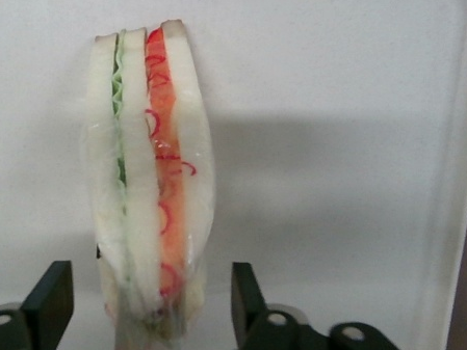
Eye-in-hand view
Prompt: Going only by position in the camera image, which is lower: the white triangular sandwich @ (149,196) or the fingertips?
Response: the fingertips

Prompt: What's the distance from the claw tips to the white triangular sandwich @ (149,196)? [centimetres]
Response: about 4.2 cm

